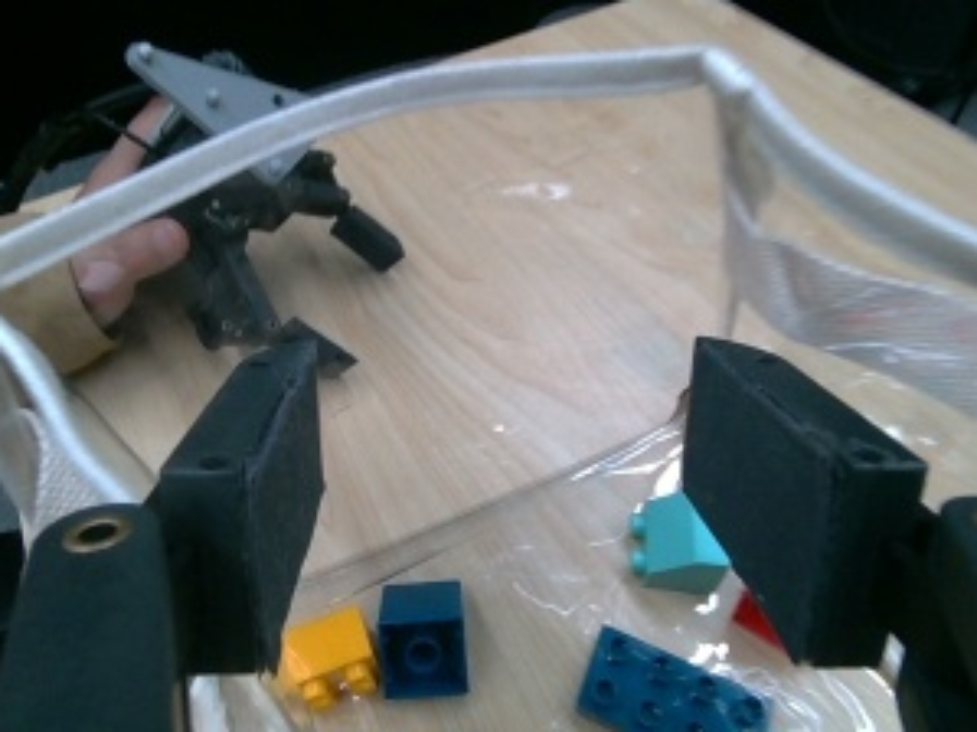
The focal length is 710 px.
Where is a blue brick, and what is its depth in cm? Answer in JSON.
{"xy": [423, 648], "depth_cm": 26.4}
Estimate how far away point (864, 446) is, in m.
0.072
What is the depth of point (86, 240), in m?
0.168
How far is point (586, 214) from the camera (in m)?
0.433
